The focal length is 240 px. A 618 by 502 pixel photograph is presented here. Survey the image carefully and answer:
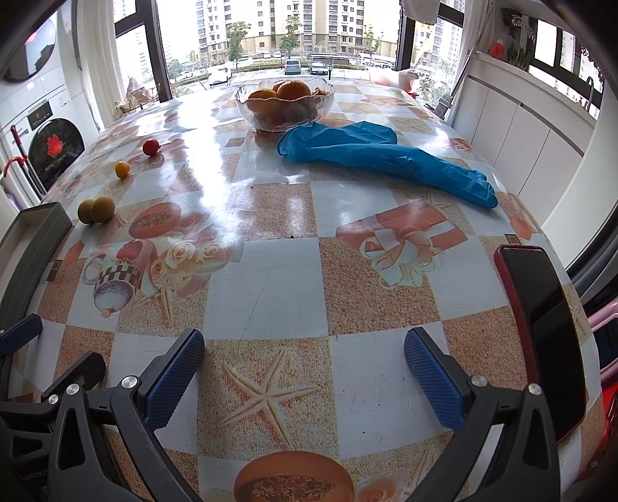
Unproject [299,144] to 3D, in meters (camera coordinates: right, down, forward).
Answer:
(-0.003, -0.111, 0.202)

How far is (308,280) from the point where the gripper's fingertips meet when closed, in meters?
0.028

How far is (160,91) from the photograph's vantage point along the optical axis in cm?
111.0

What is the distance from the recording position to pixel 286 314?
12.2cm

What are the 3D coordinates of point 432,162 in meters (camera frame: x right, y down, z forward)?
(0.118, -0.092, 0.178)

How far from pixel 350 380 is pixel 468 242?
5.33 inches

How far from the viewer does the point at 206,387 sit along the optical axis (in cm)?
9.8

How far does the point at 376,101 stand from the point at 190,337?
45.2 cm

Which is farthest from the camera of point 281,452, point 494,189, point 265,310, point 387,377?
point 494,189

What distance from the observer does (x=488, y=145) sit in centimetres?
105.9

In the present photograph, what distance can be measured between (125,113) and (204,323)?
1658mm

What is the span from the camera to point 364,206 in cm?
16.9

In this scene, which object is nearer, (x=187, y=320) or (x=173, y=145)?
(x=187, y=320)

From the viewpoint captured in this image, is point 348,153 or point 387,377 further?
point 348,153

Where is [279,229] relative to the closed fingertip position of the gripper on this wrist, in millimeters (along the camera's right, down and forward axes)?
(-17, -59, 27)

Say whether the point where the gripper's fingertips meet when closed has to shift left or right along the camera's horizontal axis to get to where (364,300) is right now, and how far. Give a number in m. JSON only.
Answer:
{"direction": "right", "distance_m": 0.033}

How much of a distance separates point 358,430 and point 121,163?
33.9 cm

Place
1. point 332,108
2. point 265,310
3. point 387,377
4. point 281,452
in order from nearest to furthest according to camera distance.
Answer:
point 281,452
point 387,377
point 265,310
point 332,108

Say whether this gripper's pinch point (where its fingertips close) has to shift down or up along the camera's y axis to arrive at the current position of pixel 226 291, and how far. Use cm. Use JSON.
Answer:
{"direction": "up", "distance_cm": 2.1}

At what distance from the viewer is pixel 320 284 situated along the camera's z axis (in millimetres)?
132

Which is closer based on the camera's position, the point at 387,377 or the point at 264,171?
the point at 387,377

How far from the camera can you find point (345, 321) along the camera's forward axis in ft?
0.391

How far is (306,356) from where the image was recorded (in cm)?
10.9

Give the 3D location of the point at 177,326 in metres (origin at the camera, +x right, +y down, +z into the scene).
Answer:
(-0.069, 0.035, 0.116)

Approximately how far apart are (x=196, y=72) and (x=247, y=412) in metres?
3.893

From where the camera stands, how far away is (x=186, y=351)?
9.0 centimetres

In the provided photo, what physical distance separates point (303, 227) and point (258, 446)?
13.1 centimetres
